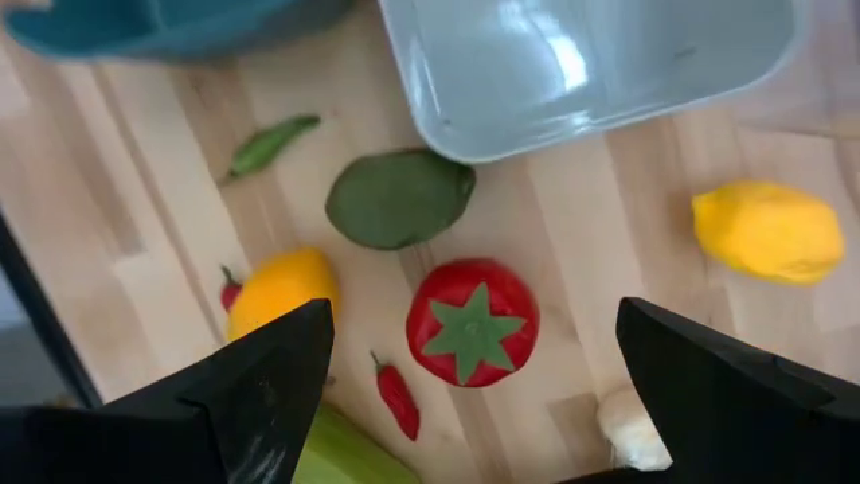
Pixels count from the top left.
Suppose the image is mirrored top-to-bottom; is the lemon then positioned higher in it than the chili at 397,395?
no

If you cut the photo vertically between the lemon and the red tomato at 472,323, would the red tomato at 472,323 be on the right-hand piece?
no

Which would a vertical shutter slit moving right-to-left across the frame expose last, the lemon or the chili at 397,395?
the chili

In a right-to-left scan of the image, is the grey-blue basket at 578,67 met before or after the midpoint?
before

